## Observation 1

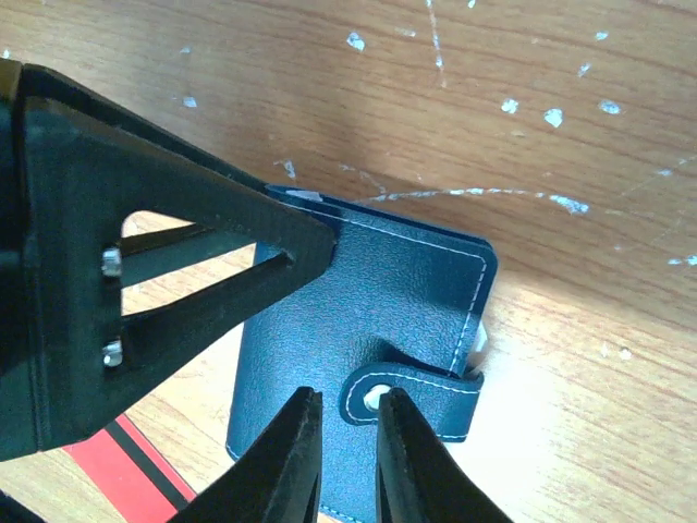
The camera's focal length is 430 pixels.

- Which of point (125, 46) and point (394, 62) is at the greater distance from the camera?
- Point (125, 46)
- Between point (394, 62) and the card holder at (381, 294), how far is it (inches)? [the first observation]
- About 2.8 inches
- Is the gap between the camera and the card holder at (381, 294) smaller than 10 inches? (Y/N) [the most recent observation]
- Y
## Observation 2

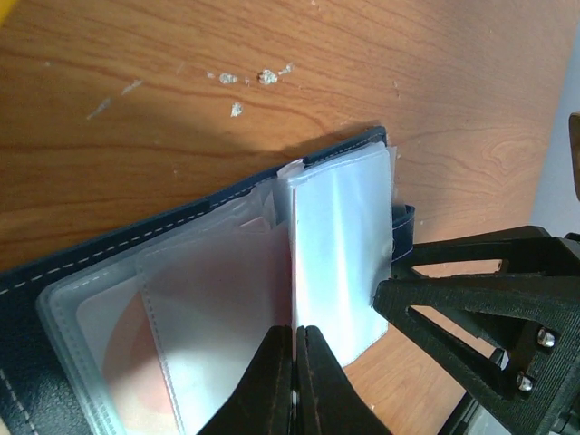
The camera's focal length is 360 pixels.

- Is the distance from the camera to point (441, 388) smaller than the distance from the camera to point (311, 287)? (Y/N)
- N
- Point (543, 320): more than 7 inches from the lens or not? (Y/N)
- N
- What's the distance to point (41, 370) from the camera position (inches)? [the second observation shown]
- About 3.0 inches
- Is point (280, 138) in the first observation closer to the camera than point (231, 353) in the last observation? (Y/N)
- N
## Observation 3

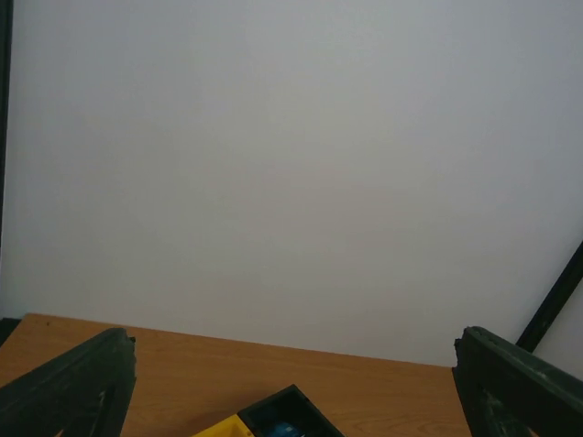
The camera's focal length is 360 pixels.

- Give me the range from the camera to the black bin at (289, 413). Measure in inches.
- About 23.0 inches
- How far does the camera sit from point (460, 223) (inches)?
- About 30.1 inches
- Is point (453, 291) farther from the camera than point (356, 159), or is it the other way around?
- Point (453, 291)
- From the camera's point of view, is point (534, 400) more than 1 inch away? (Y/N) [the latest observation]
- Y
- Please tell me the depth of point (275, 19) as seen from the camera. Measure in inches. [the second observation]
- About 4.3 inches
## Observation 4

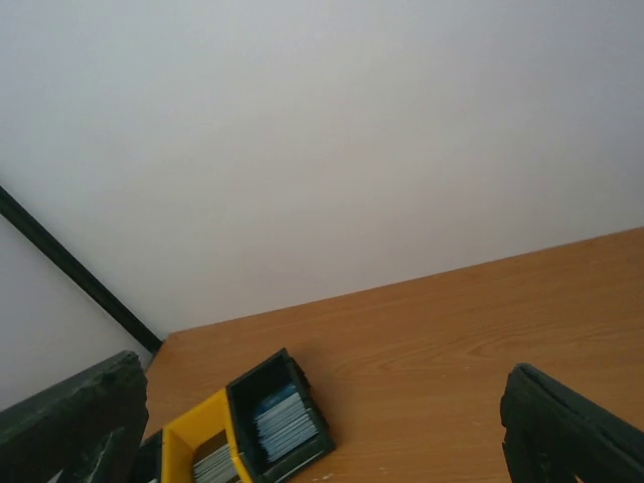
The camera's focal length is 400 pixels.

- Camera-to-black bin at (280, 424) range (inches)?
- About 24.2 inches
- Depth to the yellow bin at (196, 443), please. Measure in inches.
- About 26.3 inches
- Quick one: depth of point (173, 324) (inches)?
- About 40.1 inches
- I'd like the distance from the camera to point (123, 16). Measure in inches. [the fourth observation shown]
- About 22.3 inches
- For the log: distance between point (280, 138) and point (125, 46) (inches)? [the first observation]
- About 3.1 inches
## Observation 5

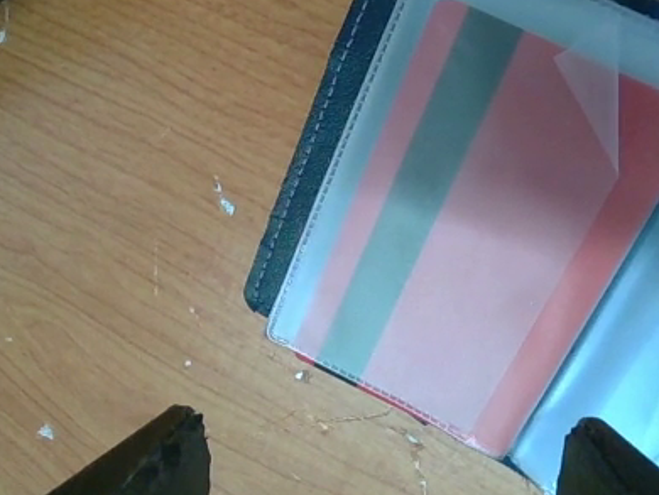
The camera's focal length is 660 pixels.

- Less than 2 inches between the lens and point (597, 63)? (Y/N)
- N
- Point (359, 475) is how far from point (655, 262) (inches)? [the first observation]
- About 4.3 inches
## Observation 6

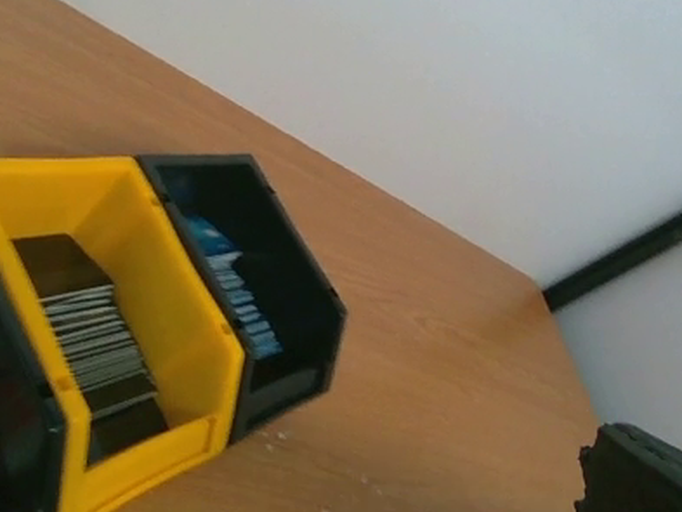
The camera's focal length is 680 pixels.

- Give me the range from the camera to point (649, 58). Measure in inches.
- About 29.7 inches
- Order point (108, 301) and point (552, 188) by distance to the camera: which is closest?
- Point (108, 301)
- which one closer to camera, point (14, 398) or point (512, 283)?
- Point (14, 398)
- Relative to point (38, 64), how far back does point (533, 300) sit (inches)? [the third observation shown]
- About 15.1 inches
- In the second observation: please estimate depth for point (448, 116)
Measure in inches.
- About 8.8 inches
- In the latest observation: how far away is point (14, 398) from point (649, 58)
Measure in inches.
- About 28.3 inches
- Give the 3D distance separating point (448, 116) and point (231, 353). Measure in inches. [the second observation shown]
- About 7.7 inches
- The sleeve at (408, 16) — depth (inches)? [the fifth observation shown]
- About 4.8 inches
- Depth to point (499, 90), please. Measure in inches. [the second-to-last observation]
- About 4.7 inches
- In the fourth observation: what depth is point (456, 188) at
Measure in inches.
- About 25.3 inches
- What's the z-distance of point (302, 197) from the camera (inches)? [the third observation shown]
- About 26.5 inches
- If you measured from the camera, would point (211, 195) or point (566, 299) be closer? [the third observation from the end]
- Point (566, 299)
